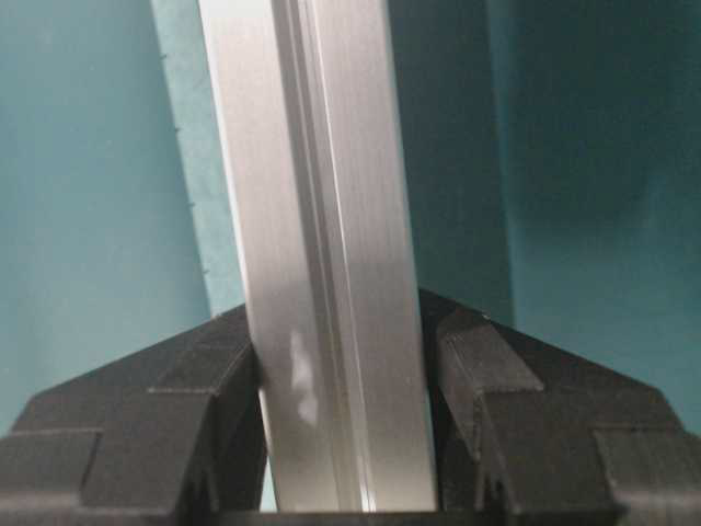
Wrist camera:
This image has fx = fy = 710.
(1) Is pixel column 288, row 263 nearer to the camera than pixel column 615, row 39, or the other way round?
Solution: The closer one is pixel column 288, row 263.
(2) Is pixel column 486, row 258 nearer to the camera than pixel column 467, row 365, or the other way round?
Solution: The closer one is pixel column 467, row 365.
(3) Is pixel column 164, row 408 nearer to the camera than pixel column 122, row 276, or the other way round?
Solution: The closer one is pixel column 164, row 408.
